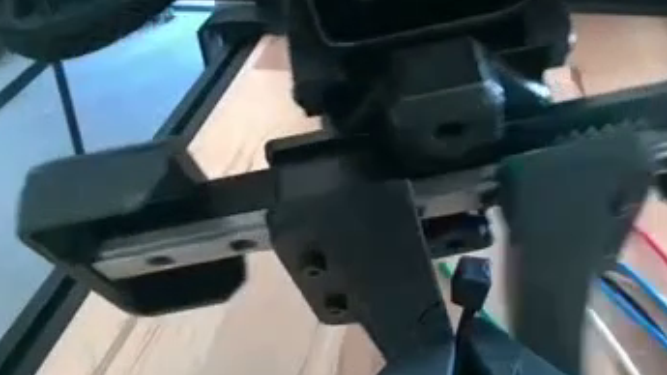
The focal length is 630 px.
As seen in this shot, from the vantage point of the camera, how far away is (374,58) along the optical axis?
0.131 metres

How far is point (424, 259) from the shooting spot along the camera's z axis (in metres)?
0.120

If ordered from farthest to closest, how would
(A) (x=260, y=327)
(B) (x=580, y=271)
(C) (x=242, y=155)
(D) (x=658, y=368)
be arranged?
(C) (x=242, y=155) > (A) (x=260, y=327) > (D) (x=658, y=368) > (B) (x=580, y=271)

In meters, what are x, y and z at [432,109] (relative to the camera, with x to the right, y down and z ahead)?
(0.019, -0.015, 0.122)

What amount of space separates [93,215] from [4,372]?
114 mm

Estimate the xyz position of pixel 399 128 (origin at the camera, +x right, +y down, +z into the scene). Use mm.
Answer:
(13, -11, 123)

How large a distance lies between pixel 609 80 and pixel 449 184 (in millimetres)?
240

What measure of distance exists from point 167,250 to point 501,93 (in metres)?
0.082

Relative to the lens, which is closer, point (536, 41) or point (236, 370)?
point (536, 41)

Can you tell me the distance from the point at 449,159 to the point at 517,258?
2.7 centimetres

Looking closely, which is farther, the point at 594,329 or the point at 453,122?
the point at 594,329

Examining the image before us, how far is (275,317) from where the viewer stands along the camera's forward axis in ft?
0.714

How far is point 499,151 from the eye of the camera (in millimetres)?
134

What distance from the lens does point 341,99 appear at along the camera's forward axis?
0.133 meters

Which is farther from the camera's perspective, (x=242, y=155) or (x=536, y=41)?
(x=242, y=155)

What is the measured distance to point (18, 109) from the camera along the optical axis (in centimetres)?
213.7

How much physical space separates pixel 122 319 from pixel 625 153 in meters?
0.177

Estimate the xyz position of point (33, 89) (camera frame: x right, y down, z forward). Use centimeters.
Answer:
(-99.3, -32.0, 224.4)

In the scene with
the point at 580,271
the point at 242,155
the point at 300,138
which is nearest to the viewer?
the point at 580,271

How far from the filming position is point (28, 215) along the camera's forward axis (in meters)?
0.133

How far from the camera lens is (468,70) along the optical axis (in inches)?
4.84

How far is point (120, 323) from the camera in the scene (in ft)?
0.729

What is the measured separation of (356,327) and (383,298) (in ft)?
0.303
